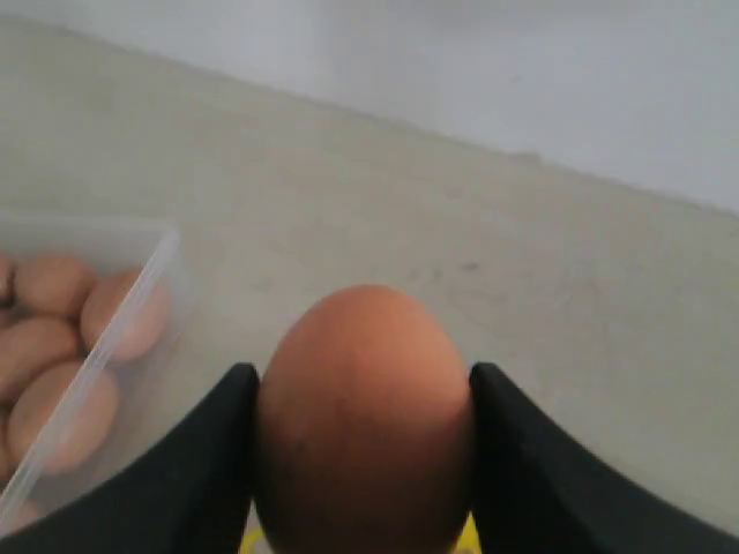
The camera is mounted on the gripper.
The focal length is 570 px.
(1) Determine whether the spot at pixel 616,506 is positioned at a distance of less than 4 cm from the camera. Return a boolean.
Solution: False
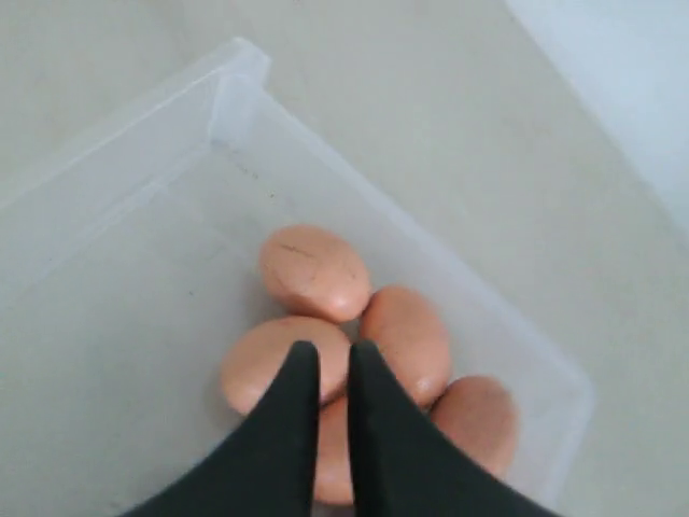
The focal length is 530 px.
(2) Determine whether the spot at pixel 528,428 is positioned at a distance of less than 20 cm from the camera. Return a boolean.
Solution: False
